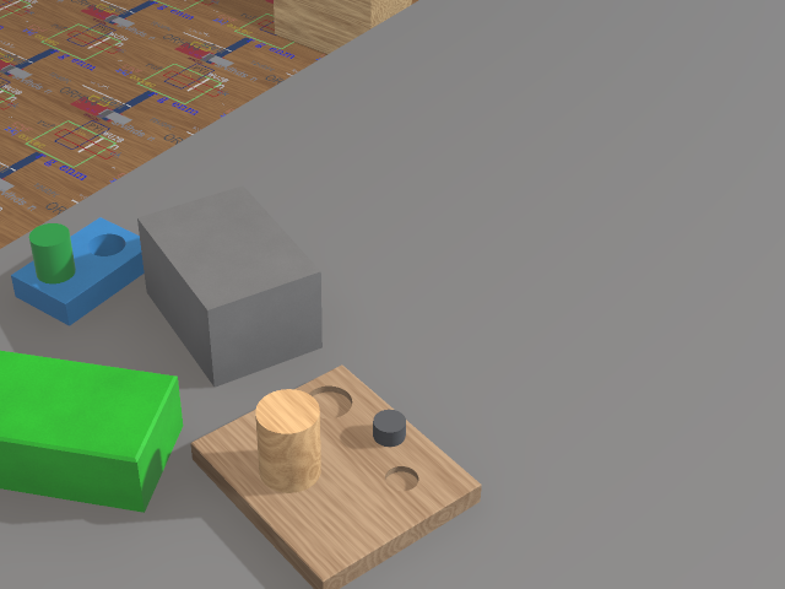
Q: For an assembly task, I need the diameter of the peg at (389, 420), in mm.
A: about 15 mm
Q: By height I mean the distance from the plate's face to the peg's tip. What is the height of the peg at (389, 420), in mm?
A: about 9 mm
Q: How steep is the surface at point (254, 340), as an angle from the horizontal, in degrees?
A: about 90 degrees
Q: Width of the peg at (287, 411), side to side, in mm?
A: about 27 mm
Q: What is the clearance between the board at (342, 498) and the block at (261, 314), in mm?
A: about 26 mm
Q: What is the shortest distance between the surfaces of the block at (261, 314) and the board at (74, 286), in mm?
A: about 12 mm
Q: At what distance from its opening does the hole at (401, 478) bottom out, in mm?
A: about 3 mm
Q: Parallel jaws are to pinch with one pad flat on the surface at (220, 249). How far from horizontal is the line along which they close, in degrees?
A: about 90 degrees
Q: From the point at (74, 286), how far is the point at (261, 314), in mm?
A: about 111 mm
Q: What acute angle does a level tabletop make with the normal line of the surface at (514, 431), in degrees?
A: about 90 degrees
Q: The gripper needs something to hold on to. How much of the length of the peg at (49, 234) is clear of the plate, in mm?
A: about 24 mm
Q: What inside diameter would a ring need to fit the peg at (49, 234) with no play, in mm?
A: about 20 mm
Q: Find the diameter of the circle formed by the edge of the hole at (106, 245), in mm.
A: about 20 mm
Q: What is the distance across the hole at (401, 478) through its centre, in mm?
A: about 15 mm
